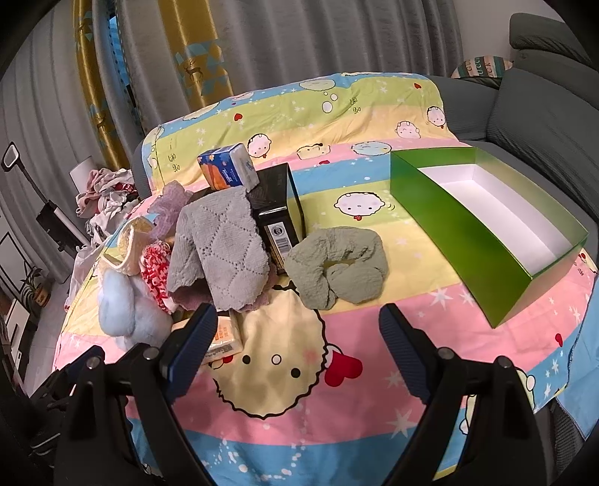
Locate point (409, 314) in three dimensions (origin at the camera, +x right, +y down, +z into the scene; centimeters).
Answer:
(10.2, 6.6, 19.4)

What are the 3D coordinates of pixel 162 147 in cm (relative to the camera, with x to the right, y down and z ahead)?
(-42.7, -29.9, 57.1)

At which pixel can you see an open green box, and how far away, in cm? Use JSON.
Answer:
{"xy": [482, 224], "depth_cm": 15.4}

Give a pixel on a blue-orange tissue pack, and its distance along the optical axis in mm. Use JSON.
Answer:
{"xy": [228, 168], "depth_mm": 224}

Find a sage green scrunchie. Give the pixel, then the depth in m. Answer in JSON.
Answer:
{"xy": [337, 265], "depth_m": 0.224}

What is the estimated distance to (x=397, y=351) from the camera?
0.282 feet

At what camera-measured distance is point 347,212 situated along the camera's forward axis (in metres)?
0.34

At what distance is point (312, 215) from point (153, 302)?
25.1 centimetres

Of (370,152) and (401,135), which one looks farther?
(401,135)

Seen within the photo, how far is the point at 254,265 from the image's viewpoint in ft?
0.68

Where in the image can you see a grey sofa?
(543, 93)

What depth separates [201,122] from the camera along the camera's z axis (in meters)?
0.57

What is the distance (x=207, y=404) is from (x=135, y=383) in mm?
145

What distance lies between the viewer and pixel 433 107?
1.760 ft

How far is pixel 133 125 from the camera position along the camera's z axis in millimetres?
820

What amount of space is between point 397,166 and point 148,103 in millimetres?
1131

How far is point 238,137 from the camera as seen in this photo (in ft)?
1.92

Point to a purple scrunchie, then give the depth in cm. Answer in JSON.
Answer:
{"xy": [171, 205], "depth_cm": 25.3}

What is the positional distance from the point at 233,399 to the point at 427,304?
7.83 inches

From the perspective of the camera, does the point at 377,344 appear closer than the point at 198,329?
No

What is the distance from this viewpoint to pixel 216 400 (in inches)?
6.13

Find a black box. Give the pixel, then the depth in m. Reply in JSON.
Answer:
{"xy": [279, 209], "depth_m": 0.205}

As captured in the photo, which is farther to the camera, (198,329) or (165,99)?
(165,99)
